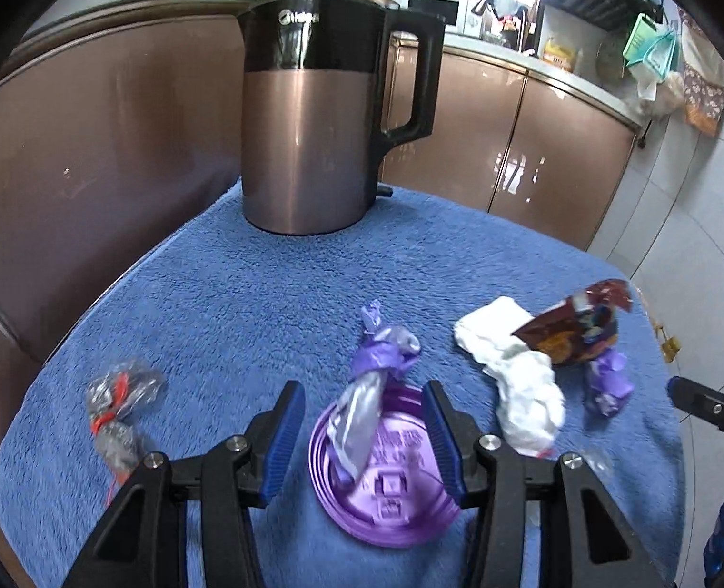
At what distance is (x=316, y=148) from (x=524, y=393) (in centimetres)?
25.0

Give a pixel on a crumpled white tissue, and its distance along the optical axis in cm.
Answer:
(520, 371), 15.3 cm

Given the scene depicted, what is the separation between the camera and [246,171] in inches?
10.37

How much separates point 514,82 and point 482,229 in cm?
80.4

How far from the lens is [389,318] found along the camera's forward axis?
21.7cm

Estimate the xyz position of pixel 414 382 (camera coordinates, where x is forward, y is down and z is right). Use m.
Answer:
(0.179, 0.056, 0.034)

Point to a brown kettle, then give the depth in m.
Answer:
[311, 128], 0.225 m

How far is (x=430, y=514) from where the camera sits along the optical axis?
0.368 ft

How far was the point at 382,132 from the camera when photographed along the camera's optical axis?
10.84 inches

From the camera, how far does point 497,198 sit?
990 millimetres

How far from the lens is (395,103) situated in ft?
2.958

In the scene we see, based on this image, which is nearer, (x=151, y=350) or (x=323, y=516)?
(x=323, y=516)

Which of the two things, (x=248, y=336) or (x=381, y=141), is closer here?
(x=248, y=336)

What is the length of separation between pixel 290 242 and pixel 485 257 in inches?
7.87

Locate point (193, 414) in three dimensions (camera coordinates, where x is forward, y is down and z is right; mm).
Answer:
(147, 72, -104)

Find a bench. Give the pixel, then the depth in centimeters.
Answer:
[463,255], 28.6 centimeters

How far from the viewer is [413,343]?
0.495 ft

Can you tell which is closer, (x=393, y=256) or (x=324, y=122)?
(x=324, y=122)

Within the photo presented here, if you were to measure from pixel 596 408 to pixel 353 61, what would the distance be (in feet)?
1.161

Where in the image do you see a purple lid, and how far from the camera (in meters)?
(391,484), 0.126 meters

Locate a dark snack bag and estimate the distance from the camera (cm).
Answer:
[578, 328], 15.8 cm

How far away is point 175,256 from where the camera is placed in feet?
0.821

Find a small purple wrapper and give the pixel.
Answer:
(605,384)
